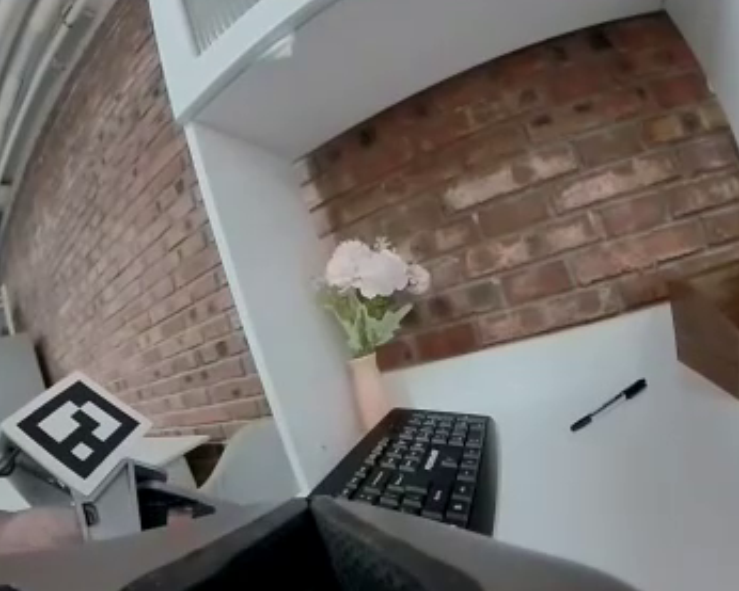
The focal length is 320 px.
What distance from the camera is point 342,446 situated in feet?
1.451

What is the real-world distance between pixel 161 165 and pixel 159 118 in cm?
16.0

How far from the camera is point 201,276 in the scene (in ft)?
2.636

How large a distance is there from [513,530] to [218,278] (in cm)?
79.6

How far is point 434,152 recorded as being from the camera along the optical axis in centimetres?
57.3

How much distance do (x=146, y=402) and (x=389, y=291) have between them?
1095 mm

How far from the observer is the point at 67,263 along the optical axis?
3.760 ft

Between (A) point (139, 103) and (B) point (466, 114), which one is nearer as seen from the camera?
(B) point (466, 114)

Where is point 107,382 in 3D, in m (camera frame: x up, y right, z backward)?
(-0.362, -1.140, -1.093)

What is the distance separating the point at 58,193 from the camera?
1142 mm

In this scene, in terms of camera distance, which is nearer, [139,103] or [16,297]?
[139,103]

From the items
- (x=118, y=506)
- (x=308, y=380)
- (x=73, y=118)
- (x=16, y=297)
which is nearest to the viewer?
(x=118, y=506)

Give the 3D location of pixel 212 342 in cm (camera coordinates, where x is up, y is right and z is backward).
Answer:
(-12.4, -43.0, -81.0)

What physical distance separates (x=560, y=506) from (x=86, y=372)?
1829mm

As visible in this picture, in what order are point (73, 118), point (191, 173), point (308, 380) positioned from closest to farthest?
point (308, 380), point (191, 173), point (73, 118)

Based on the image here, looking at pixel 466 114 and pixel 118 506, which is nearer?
pixel 118 506

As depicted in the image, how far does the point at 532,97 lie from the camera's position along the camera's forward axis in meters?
0.506

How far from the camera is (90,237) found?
1032mm

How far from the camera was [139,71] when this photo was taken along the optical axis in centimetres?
84.6

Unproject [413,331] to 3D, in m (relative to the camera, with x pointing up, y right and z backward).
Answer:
(-0.068, 0.084, -0.613)

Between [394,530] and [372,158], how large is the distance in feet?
2.060

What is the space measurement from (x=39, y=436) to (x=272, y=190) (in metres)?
0.456

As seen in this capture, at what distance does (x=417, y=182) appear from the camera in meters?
0.589
